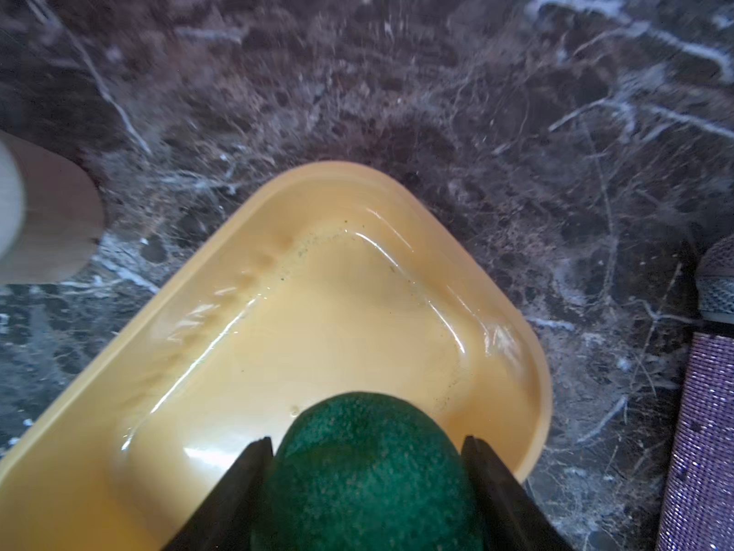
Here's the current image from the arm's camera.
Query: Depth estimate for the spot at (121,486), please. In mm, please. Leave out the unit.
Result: 178
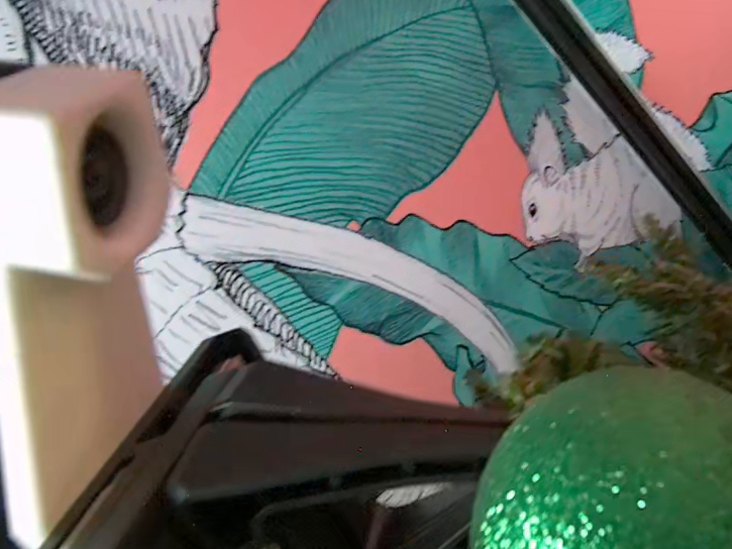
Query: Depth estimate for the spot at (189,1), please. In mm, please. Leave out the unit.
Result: 701
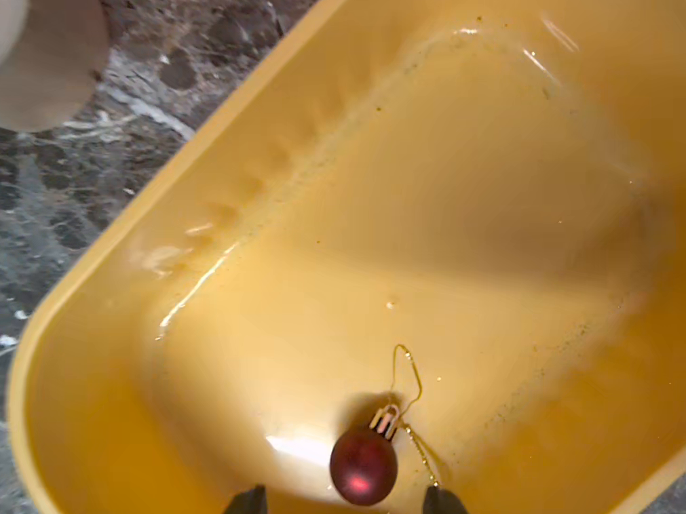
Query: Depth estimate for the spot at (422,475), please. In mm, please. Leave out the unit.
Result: 196
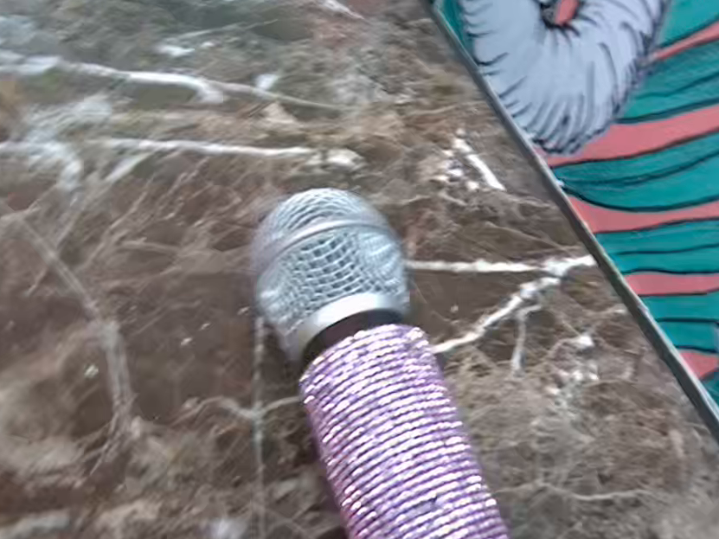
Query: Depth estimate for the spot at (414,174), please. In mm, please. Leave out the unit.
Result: 291
